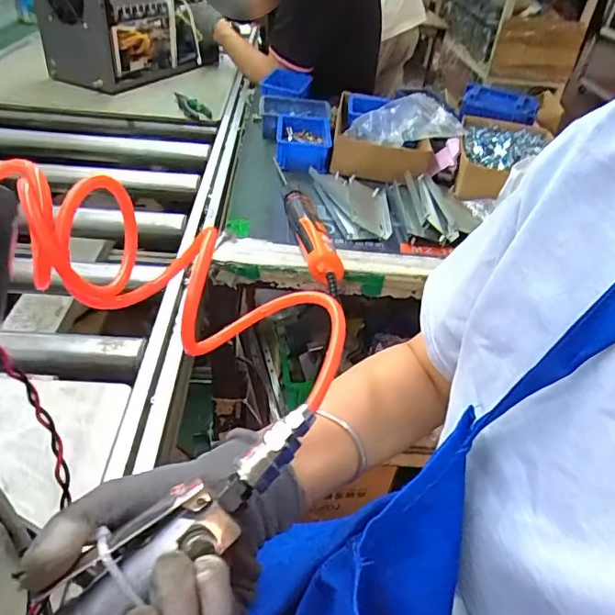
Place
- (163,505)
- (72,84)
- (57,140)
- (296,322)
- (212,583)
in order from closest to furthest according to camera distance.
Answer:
(212,583), (163,505), (296,322), (57,140), (72,84)

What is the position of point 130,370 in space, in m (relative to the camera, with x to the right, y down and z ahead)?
(-0.207, 0.074, 0.607)

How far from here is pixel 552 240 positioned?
0.226m

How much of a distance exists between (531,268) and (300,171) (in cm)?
74.2

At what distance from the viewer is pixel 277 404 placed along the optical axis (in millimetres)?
1005

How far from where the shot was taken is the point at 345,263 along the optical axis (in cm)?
70.6

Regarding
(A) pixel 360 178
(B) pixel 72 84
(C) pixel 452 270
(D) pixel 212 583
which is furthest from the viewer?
(B) pixel 72 84

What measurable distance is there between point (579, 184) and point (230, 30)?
5.077 ft

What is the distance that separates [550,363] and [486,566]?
10.4 cm

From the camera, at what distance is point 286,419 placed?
0.286 meters

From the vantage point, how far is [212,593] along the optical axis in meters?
0.240

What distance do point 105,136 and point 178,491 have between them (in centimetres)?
104.8

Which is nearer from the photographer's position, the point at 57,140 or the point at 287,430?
the point at 287,430

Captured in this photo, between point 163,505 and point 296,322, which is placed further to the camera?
point 296,322

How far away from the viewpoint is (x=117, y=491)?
27.3 centimetres

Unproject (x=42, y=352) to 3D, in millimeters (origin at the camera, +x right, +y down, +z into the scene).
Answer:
(-300, 51, 587)

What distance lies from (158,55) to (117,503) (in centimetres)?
141.9

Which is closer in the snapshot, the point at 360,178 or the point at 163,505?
the point at 163,505

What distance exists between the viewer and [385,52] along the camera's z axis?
1.855 metres

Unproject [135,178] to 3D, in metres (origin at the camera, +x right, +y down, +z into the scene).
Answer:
(-0.314, -0.235, 0.943)

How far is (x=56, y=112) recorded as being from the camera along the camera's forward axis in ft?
3.806

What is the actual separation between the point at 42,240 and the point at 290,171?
0.679 m

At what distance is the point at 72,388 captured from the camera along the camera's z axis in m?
0.523
